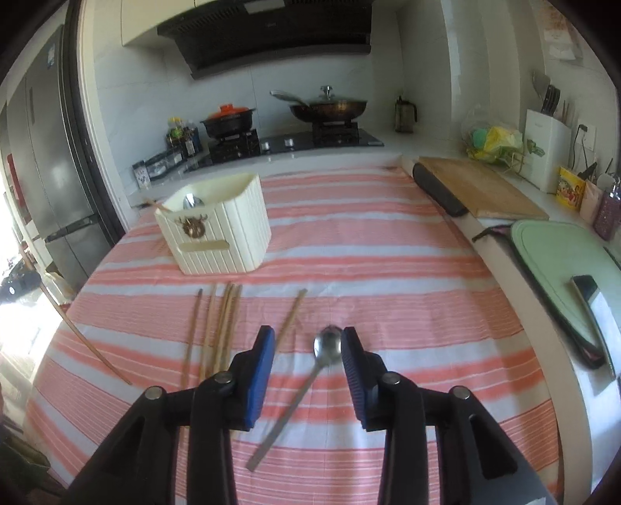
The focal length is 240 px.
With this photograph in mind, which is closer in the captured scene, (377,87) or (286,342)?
(286,342)

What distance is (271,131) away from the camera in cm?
112.5

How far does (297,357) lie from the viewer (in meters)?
0.25

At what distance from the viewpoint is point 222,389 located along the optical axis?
0.07m

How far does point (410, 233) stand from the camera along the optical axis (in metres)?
0.41

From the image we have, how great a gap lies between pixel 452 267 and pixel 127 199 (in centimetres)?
108.5

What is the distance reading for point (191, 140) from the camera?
1027 millimetres

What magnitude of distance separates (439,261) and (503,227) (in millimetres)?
131

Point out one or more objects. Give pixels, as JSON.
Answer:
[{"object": "spoon", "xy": [328, 344]}]

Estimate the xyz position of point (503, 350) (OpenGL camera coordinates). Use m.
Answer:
(0.243, -0.100, -0.205)

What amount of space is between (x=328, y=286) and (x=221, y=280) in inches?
6.69

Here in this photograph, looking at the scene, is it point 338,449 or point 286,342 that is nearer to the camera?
point 338,449

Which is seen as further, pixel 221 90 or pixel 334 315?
pixel 221 90

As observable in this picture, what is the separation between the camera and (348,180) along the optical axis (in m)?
0.63

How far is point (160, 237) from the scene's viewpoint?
51.4 cm

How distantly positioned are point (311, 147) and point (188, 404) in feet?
2.79

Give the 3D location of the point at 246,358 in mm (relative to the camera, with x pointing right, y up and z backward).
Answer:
(-24, -35, -87)

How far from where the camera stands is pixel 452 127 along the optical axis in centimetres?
62.9
